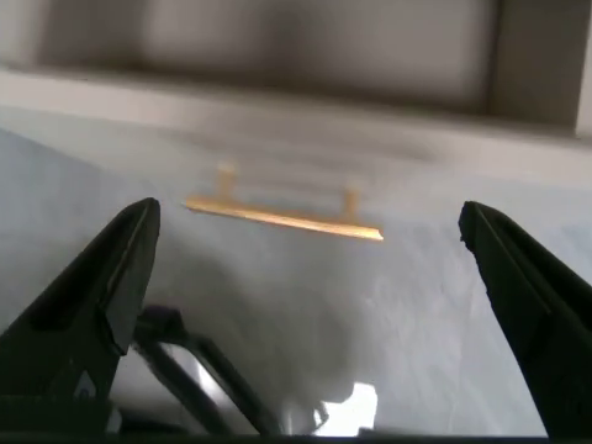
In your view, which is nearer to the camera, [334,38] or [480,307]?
[334,38]

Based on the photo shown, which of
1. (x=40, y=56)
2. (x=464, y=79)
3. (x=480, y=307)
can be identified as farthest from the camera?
(x=480, y=307)

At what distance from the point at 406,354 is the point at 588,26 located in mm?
570

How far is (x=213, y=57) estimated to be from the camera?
362 millimetres

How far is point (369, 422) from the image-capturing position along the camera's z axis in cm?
69.9

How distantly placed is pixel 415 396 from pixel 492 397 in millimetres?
124

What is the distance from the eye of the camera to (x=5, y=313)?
2.506 ft

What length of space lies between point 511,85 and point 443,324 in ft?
1.53

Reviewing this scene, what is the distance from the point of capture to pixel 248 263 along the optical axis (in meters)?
0.71

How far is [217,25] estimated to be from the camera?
0.36 meters

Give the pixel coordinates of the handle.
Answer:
(285, 221)

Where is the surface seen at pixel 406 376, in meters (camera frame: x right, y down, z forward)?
(0.184, 0.260, 0.681)

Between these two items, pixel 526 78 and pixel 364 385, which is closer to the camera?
pixel 526 78

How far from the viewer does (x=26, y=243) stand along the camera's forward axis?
75.4 centimetres

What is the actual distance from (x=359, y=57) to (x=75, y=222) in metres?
0.63

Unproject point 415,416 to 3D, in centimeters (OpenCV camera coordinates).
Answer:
(20.0, 32.8, 68.4)

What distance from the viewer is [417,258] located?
678 millimetres

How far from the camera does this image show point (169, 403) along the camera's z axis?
719mm
